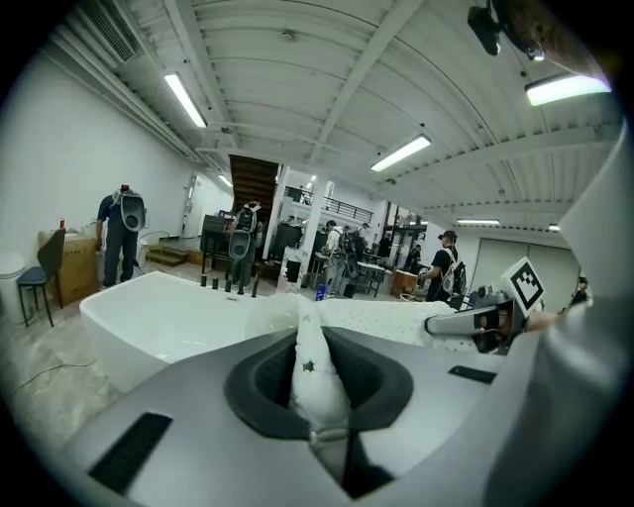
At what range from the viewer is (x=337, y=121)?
5.832 ft

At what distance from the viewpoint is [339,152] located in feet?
8.640

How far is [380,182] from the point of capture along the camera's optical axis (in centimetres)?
339.5

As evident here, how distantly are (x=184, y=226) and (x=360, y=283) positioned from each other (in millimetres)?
5319

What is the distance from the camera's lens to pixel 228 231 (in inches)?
115.91

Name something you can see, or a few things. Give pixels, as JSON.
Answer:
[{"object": "mat", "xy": [311, 381]}]

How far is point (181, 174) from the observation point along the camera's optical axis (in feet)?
9.356

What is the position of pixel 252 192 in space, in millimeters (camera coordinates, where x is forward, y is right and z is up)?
(3998, -1753, 1816)

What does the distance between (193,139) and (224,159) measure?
93.1 centimetres

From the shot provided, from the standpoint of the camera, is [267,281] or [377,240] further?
[377,240]

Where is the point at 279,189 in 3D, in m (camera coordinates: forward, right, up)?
(3.421, -0.792, 1.589)

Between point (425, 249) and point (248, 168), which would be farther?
point (425, 249)

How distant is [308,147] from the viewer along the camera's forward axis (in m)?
2.645

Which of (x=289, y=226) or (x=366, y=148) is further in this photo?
(x=289, y=226)

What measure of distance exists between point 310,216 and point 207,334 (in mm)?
3006

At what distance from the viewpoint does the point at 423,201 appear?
3.514 metres

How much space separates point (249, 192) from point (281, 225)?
171.6cm

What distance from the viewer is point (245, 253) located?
228.2 cm
